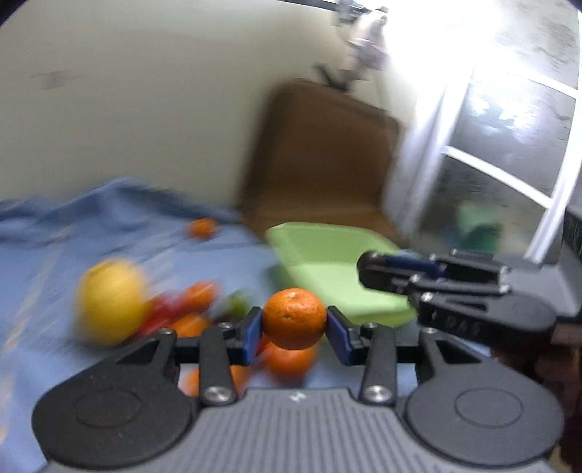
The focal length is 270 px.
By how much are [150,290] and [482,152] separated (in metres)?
0.693

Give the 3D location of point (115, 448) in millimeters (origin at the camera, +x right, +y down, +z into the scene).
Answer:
(-38, 41, 35)

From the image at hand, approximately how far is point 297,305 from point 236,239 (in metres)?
0.284

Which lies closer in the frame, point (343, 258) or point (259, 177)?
point (343, 258)

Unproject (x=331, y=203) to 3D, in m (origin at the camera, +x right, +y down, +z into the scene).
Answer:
(0.071, -0.098, 0.565)

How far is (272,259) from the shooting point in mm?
366

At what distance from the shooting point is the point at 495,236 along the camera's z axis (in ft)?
1.647

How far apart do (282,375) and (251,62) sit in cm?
42.6

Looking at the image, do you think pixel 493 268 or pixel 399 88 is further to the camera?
pixel 399 88

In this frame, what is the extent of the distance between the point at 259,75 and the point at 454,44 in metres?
0.555

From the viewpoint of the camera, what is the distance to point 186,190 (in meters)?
0.415

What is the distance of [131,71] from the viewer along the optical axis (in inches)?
10.41

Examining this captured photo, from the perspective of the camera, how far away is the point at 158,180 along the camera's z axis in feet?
1.247

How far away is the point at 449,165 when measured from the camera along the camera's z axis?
1.902ft

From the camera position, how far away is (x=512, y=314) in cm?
10.2

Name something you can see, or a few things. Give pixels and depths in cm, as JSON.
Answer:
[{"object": "small orange mandarin", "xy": [294, 317], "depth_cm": 13.0}, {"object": "big yellow citrus", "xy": [109, 302], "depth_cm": 15.7}]

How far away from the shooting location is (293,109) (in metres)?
0.405

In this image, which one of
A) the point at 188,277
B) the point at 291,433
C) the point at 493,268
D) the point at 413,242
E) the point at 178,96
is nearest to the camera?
the point at 291,433
